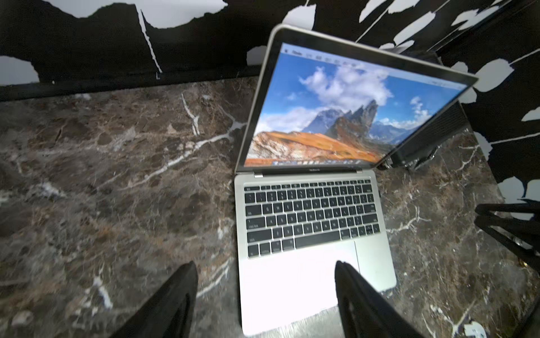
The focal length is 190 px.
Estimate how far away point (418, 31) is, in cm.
50.2
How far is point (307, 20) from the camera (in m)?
0.334
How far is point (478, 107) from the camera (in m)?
0.639
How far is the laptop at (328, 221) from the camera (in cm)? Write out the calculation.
Real size ≈ 35.6 cm
Edge pixels: (302, 318), (375, 48)
Size in the image = sqrt((375 - 302)^2 + (318 - 48)^2) = 280 px
Depth = focal length * real size / size in the image = 190 * 35.6 / 280 = 24.2 cm
